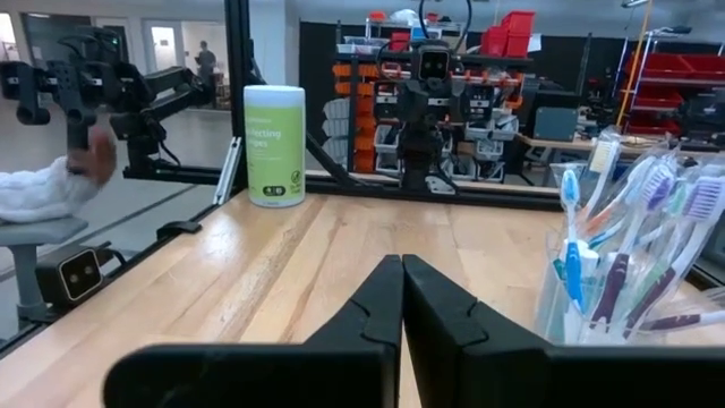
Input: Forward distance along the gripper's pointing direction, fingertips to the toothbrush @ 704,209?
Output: Looks like 9.9 centimetres.
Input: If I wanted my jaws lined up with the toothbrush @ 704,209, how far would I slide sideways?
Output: 18.4 centimetres to the right, roughly.
